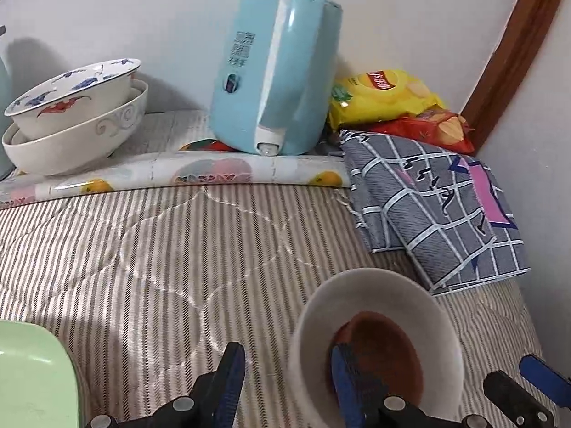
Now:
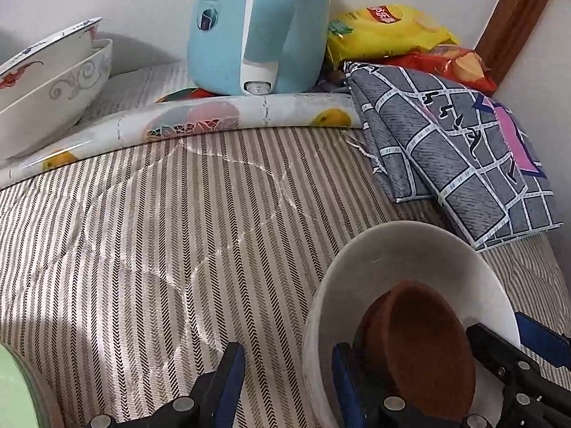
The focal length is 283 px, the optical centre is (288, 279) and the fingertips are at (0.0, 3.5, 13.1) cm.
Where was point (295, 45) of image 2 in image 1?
[302, 114]
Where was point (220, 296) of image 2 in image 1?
[229, 317]
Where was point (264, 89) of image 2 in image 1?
[273, 150]
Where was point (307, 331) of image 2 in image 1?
[292, 349]
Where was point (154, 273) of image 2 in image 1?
[178, 294]
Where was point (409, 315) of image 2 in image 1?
[370, 338]
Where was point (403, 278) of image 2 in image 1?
[365, 310]
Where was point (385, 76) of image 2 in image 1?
[372, 146]
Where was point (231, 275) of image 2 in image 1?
[238, 301]
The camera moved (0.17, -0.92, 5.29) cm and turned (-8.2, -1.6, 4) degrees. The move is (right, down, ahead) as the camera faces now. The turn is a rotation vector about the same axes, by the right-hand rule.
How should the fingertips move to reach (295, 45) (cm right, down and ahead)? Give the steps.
Match in image 1: (302, 114)
Lens distortion: too large to triangulate
Depth: about 18.6 cm
Right of the camera: about 0.6 cm
Down from the camera: about -20.7 cm
From the fingertips = (right, down, depth) - fingertips = (0.6, -20.7, 18.6) - (0.0, 3.5, 13.1) = (0.6, -24.2, 5.5) cm
Between the fingers? no
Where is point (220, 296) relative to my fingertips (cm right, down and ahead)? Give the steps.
Match in image 1: (229, 317)
Lens distortion: small
Without the rotation = (229, 317) rotated by (8.2, 1.6, -4) degrees = (239, 280)
Shift in x = 239 - 220 = 19 px
Pixels from centre = 239 - 288 = -49 px
Depth = (focal length * move right - pixels from centre * move ahead) / shift = (283 * 0.17 - (-49) * 5.29) / 19 = (48.11 - (-259.21)) / 19 = 307.32 / 19 = 16.2 cm
Right of the camera = (x - centre x) * depth / focal length = (220 - 288) * 16.2 / 283 = -3.9 cm
Down from the camera = (y - centre y) * depth / focal length = (296 - 279) * 16.2 / 283 = 1.0 cm
From the fingertips = (right, down, depth) - fingertips = (-3.9, 1.0, 16.2) - (0.0, 3.5, 13.1) = (-3.9, -2.5, 3.1) cm
Between the fingers? no
